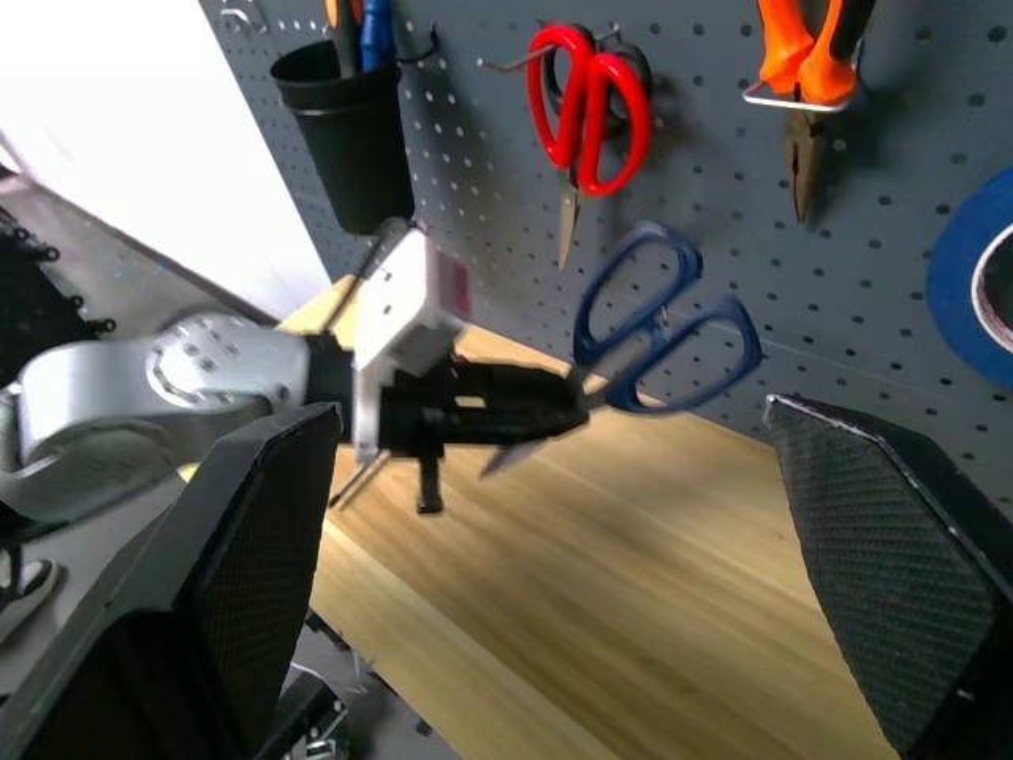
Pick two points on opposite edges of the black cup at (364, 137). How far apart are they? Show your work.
Physical size ≈ 12.9 cm
Edges: (320, 42), (401, 215)
Size in the image = √((401 - 320)² + (215 - 42)²) = 191 px
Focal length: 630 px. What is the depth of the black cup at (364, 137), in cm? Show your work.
Distance from the camera = focal length × physical size / size in the image = 630 × 12.9 / 191 = 42.5 cm
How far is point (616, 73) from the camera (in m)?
0.310
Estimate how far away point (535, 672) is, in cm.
38.5
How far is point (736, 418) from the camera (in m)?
0.480
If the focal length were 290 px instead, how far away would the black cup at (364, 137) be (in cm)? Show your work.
Distance from the camera = focal length × physical size / size in the image = 290 × 12.9 / 191 = 19.6 cm
